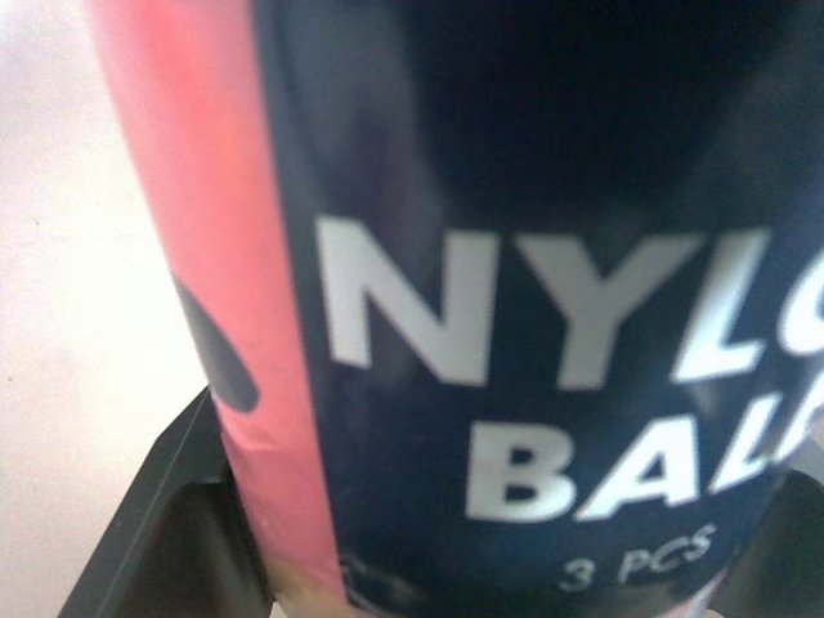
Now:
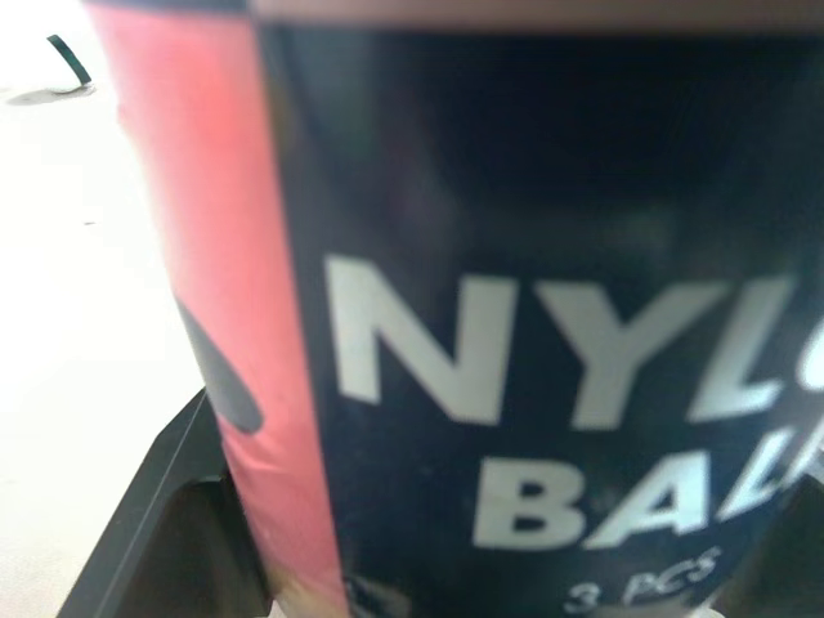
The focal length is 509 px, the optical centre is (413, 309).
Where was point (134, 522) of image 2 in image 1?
on the gripper
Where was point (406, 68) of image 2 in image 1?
out of view
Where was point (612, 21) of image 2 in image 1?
out of view
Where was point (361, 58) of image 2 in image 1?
out of view
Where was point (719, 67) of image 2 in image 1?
out of view
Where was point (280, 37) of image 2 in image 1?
out of view
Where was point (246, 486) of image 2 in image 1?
on the gripper
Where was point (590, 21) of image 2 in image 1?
out of view
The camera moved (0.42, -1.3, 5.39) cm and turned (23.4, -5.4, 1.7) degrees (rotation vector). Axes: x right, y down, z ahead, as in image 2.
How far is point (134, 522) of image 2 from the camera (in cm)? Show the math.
Same point in image 1: it moves with the camera, so can't triangulate
Estimated depth ~ 5.4 cm
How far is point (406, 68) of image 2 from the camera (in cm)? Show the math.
Same point in image 1: out of view, so can't triangulate
Estimated depth ~ 3.4 cm
